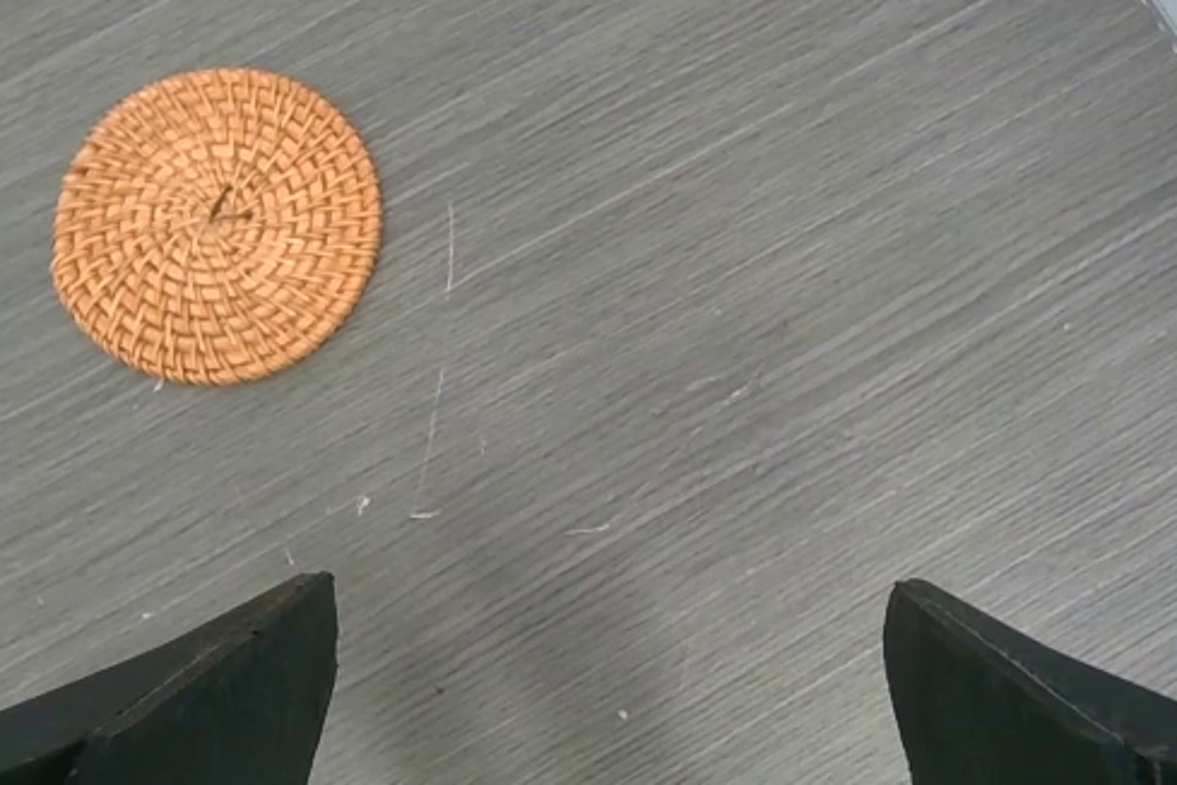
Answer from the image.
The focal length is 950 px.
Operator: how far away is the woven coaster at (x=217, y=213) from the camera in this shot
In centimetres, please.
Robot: 27.8
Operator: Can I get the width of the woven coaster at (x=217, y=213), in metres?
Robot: 0.095
